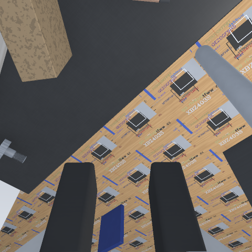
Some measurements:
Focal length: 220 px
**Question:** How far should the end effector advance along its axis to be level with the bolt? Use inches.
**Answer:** 9.8in

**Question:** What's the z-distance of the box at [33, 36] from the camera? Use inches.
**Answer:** 9.1in

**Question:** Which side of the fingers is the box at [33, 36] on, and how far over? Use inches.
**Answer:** Left by 3.8in

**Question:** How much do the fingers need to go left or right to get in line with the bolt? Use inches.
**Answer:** Left by 8.7in

